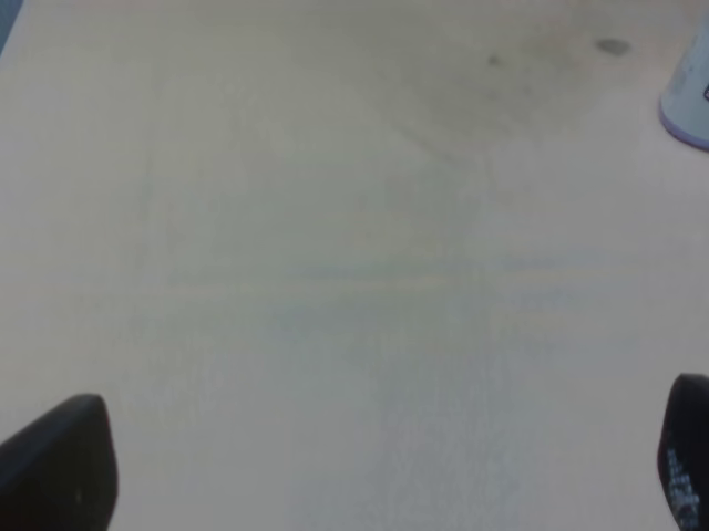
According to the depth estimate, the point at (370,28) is 502 mm from the camera.
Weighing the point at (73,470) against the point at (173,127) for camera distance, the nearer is the point at (73,470).
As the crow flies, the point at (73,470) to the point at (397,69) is 420 mm.
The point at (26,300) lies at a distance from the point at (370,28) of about 303 mm.
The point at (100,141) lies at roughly 434 mm from the camera.
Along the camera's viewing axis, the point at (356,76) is 476 mm out.
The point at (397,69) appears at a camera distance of 482 mm.
